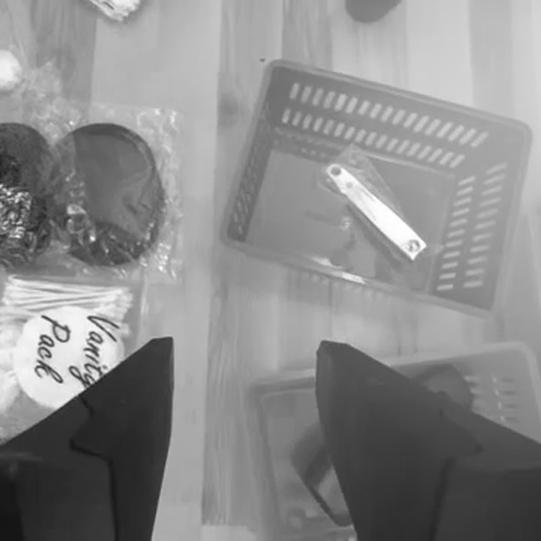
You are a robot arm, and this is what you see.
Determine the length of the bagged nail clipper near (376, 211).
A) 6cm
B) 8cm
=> B)
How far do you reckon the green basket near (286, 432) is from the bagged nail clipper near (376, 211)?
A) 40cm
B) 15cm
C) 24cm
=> B)
